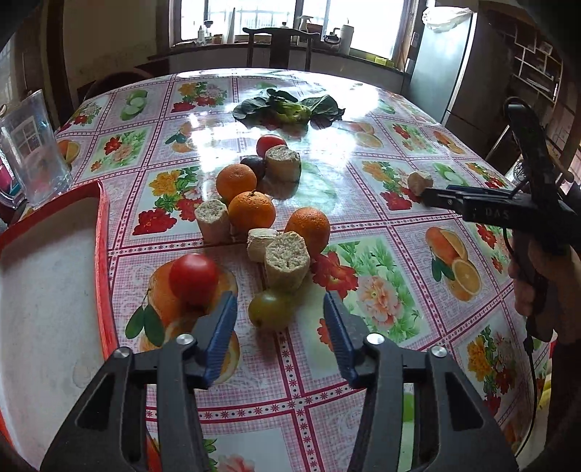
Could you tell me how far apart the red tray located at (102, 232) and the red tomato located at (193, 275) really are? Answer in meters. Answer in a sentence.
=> A string stretched from the red tray located at (102, 232) to the red tomato located at (193, 275) would measure 0.093 m.
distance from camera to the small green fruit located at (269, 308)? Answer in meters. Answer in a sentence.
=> The small green fruit located at (269, 308) lies at roughly 0.120 m from the camera.
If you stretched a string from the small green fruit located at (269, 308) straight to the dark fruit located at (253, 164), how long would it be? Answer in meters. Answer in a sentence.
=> Measured point to point, the small green fruit located at (269, 308) and the dark fruit located at (253, 164) are 0.137 m apart.
